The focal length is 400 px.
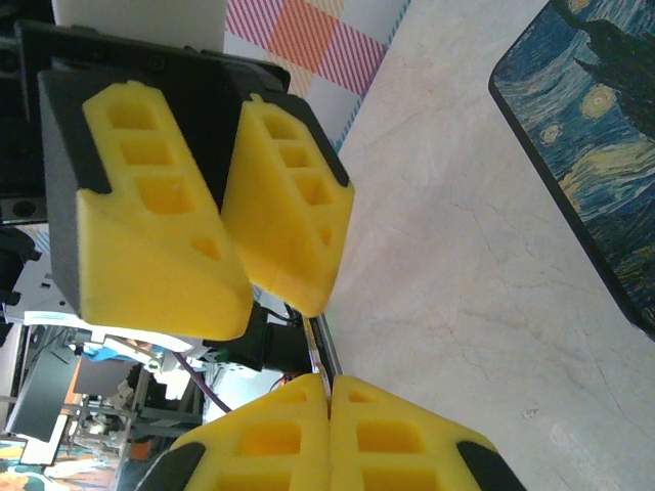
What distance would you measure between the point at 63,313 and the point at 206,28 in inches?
14.01

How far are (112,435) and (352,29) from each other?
356.4 centimetres

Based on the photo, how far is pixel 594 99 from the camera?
0.542ft

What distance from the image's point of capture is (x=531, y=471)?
0.232 meters

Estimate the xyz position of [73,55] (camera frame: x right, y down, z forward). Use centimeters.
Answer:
(-6.6, -5.0, 10.5)

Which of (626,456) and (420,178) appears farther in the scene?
(420,178)

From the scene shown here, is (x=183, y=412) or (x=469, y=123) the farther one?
(x=183, y=412)

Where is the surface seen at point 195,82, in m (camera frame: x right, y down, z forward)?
(-0.040, -0.052, 0.127)

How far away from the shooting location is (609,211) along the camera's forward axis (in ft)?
0.481

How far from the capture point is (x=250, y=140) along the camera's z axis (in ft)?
0.384

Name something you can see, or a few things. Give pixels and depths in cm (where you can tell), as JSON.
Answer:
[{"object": "key", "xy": [315, 349]}, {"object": "box", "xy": [594, 153], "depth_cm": 15.9}]

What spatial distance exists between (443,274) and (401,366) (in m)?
0.093

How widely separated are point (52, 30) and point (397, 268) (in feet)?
1.179

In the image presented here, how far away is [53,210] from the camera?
0.094m

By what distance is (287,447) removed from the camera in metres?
0.072

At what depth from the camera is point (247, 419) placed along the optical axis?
0.231ft

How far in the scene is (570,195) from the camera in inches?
6.41

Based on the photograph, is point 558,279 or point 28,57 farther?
point 558,279
